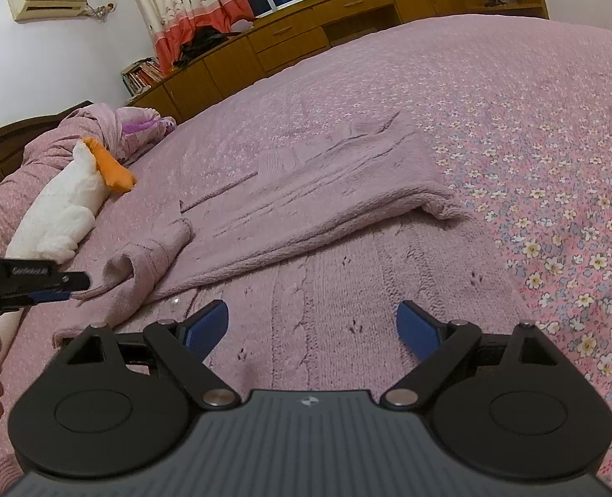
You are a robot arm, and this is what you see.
Need to know if the pink floral bedspread @ x=561, y=180 is further from the camera than the sleeve cuff @ x=146, y=258.
no
distance from camera to pixel x=485, y=23?
I'd say 61.4cm.
Find the depth of pixel x=333, y=174.
I'd say 28.7cm.
What distance separates pixel x=237, y=200 from the camera?
36.1cm.
farther from camera: pixel x=566, y=121 than pixel x=434, y=451?
yes
How much further from the lens than pixel x=477, y=71 is pixel x=128, y=30?
About 175.8cm.
